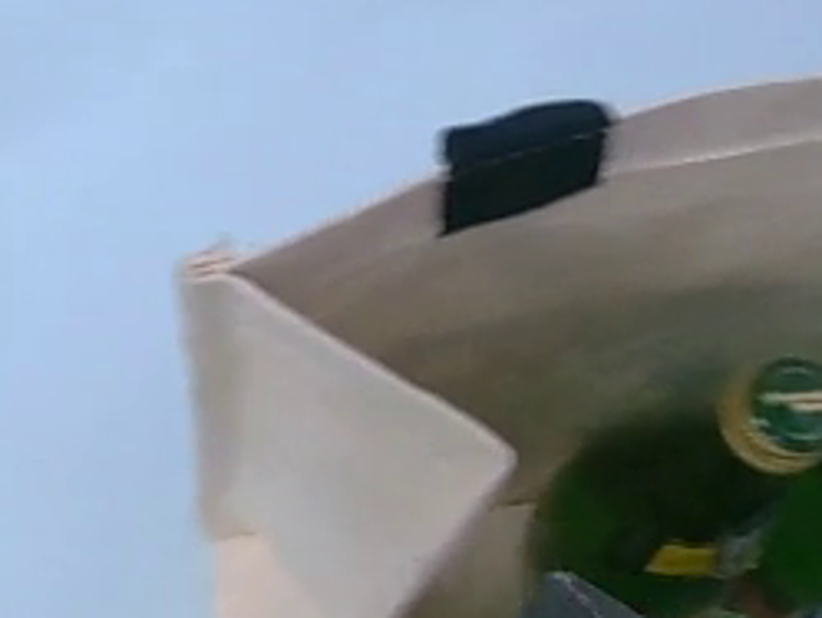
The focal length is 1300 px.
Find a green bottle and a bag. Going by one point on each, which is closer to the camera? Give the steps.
Green bottle: pixel (661, 510), depth ~ 37.0 cm
Bag: pixel (655, 229), depth ~ 31.9 cm
Depths: 31.9 < 37.0
Answer: bag
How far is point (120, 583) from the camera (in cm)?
49.2
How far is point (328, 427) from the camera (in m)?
0.282
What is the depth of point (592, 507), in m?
0.401
